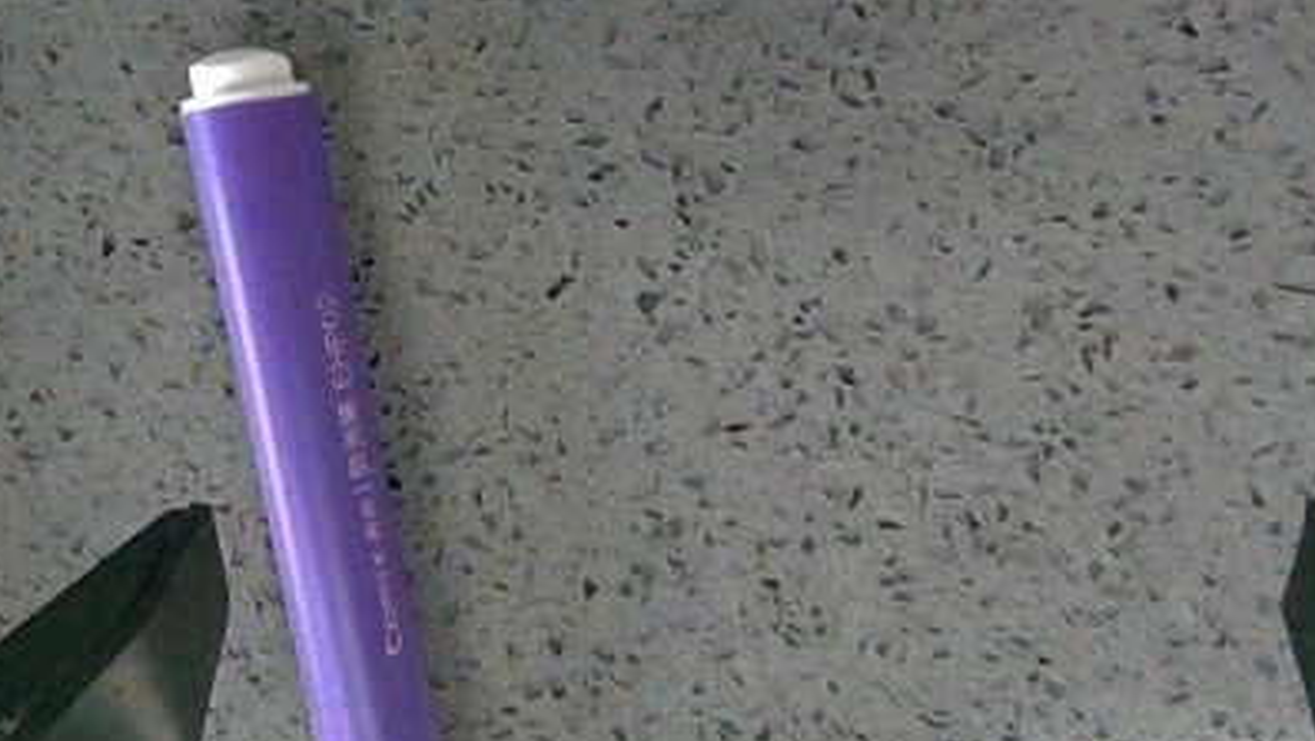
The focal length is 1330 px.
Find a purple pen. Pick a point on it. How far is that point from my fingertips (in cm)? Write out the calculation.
Where the fingertips would meet: at (730, 554), depth ≈ 10.2 cm
Purple pen: at (257, 141), depth ≈ 15.0 cm
Forward = object depth − fingertip depth = 15.0 − 10.2 = 4.8 cm
Right of the fingertips ≈ -4.9 cm
Down from the fingertips ≈ -3.7 cm
Distance = √(forward² + right² + down²) = √(4.8² + (-4.9)² + (-3.7)²) = 7.8 cm
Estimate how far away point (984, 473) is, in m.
0.16
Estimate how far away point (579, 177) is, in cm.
16.1
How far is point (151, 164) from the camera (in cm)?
16.5
